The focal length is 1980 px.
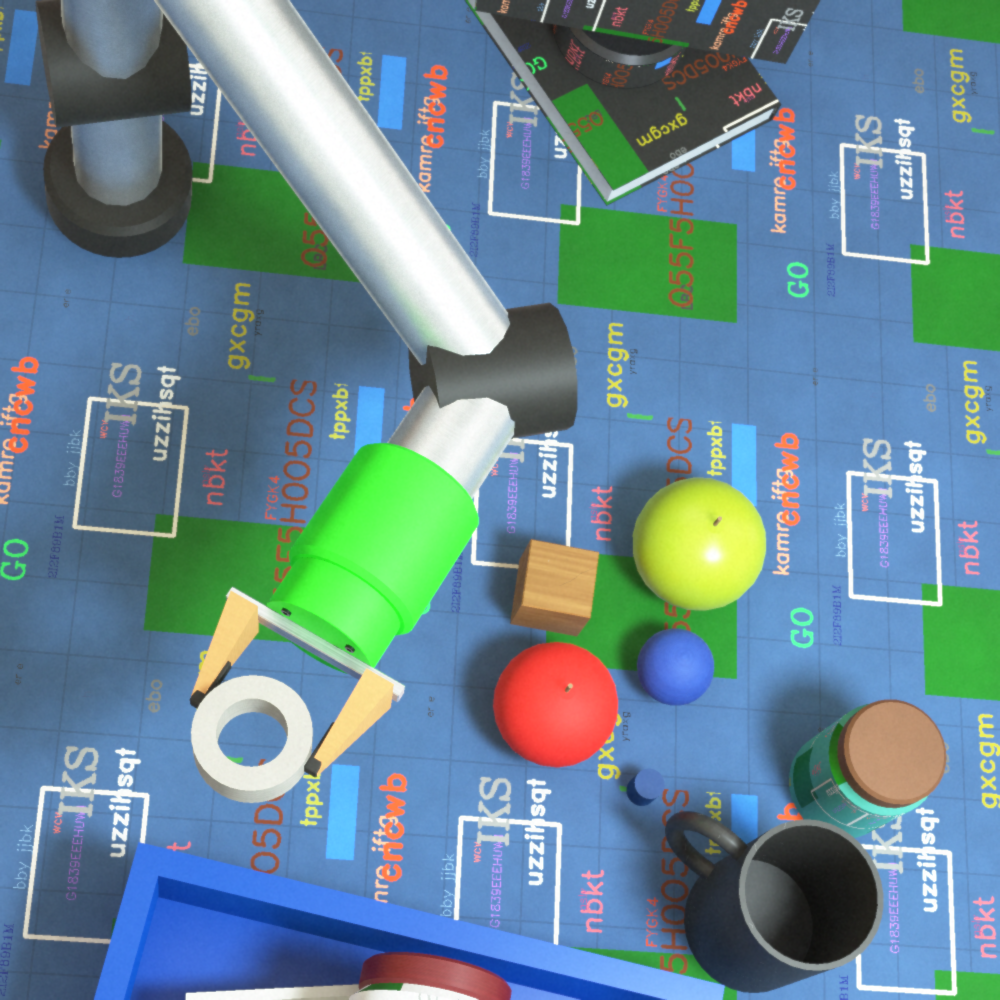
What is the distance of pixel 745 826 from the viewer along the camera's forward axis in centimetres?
110.0

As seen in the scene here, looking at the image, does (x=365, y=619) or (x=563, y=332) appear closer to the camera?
(x=365, y=619)

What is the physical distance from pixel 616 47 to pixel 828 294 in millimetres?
199

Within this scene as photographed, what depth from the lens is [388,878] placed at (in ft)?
3.473

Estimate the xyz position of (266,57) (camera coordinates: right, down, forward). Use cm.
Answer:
(-10.4, -19.6, 88.0)

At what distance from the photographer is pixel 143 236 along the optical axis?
1131mm

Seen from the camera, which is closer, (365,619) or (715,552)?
(365,619)

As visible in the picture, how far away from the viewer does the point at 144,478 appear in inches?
43.74

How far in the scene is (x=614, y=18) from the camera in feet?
3.860

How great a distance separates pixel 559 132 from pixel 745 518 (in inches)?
11.46

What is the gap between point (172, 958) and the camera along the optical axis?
3.360 feet

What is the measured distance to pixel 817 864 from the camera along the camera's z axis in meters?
1.047

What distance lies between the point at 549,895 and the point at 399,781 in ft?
0.333

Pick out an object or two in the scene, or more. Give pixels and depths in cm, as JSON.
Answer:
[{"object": "jar", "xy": [868, 767], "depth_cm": 102.1}]

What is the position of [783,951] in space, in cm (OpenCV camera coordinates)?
(15.4, 24.5, 107.6)

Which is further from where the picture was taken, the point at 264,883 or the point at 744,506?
the point at 744,506

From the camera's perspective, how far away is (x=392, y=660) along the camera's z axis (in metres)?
1.099

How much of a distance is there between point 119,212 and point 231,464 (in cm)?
15.7
